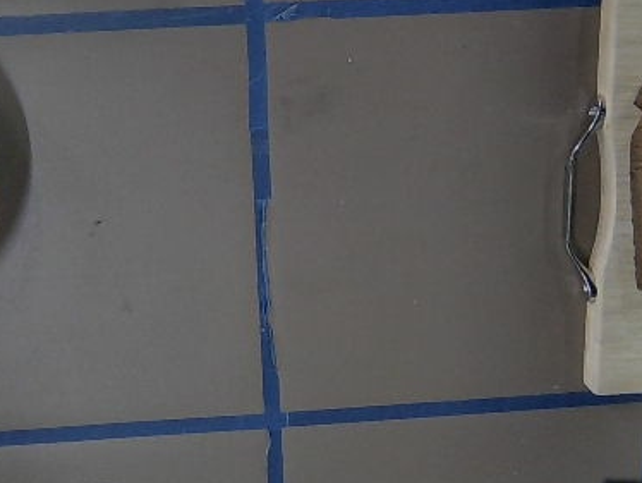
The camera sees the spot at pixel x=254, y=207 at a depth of 17.6 inches.
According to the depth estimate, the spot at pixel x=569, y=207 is 18.1 inches from the camera.
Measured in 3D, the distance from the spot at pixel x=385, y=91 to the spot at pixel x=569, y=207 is 4.9 inches.
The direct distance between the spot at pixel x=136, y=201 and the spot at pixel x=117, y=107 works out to 2.1 inches.
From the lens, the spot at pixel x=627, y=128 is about 17.3 inches away.
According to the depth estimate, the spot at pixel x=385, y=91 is 17.2 inches from the camera.
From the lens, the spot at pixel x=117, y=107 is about 16.8 inches away.
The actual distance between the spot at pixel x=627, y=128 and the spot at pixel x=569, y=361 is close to 5.7 inches.
